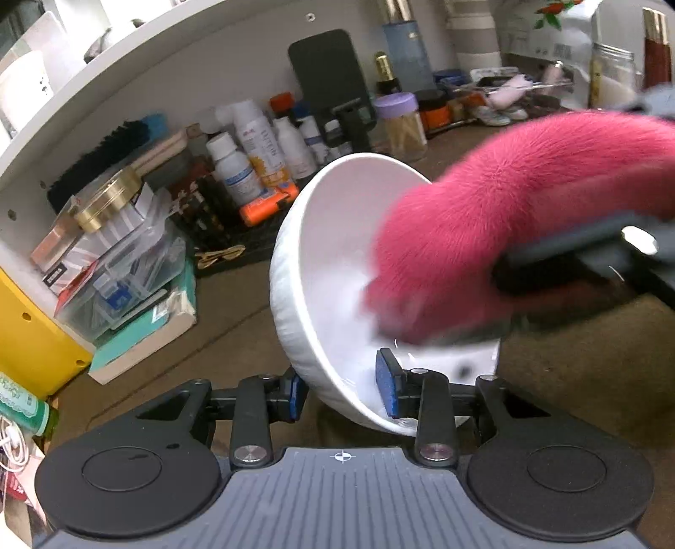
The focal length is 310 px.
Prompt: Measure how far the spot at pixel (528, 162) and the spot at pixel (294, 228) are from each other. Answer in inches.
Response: 2.9 in

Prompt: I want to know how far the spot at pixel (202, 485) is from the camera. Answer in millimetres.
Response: 49 mm

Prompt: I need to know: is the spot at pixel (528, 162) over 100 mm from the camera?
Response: No

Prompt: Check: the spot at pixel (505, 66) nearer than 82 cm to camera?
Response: Yes

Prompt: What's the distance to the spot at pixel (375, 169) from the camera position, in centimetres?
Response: 14.1 cm

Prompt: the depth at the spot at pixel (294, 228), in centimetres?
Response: 10.1 cm

